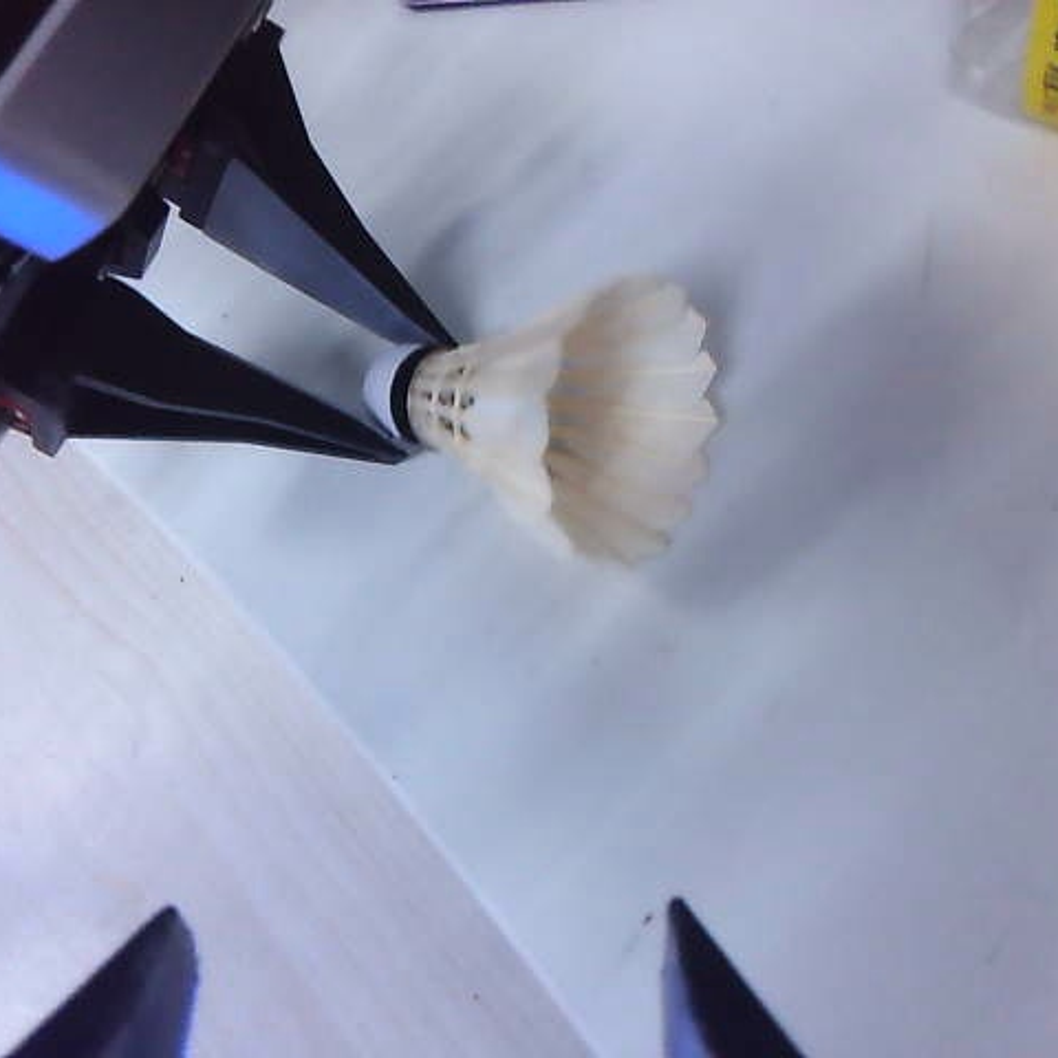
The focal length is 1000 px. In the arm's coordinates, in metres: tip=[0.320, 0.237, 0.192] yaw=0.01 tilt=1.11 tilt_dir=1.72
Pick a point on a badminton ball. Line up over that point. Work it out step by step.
Badminton ball: pixel (576, 413)
Spot straight below the gripper: (642, 1026)
Gap right in the picture ≈ -0.006 m
Gap up in the picture ≈ 0.123 m
Picture right, in the arm's axes = (cos(yaw), sin(yaw)) = (cos(0.01), sin(0.01)) = (1.000, 0.010)
Picture up, in the arm's axes = (-sin(yaw), cos(yaw)) = (-0.010, 1.000)
Move = gap right × picture right + gap up × picture up = -0.006 × (1.000, 0.010) + 0.123 × (-0.010, 1.000) = (-0.007, 0.123) m
Target = tip + move = (0.320, 0.237) + (-0.007, 0.123) = (0.313, 0.360) m
Length of the move = √((-0.007)² + 0.123²) = 0.123 m
Lined up to begin with (within 0.02 m)? 0.123 ≥ 0.02, so no
